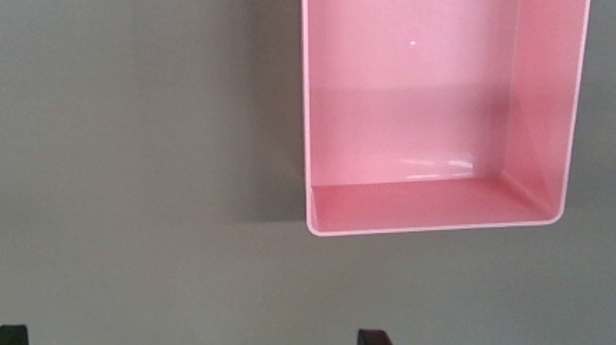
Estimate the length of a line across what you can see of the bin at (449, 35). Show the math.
True size ≈ 24.9 cm
Edge pixels: (303, 45), (585, 40)
Size in pixels = √((585 − 303)² + (45 − 40)²) = 282 px
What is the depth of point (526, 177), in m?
0.568
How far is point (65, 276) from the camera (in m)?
0.646
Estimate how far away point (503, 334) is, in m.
0.669
